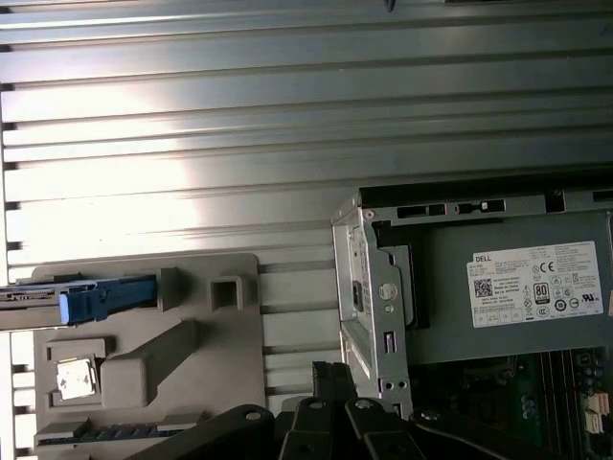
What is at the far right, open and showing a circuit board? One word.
Computer

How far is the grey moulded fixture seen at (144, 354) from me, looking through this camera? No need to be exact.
24cm

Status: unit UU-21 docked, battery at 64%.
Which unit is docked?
The docked unit is UU-21.

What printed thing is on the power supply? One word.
Label

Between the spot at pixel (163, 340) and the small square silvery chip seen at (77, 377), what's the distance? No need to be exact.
13cm

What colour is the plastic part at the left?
Blue

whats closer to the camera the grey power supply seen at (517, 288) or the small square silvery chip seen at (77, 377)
The grey power supply

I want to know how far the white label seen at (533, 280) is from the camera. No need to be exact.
22cm

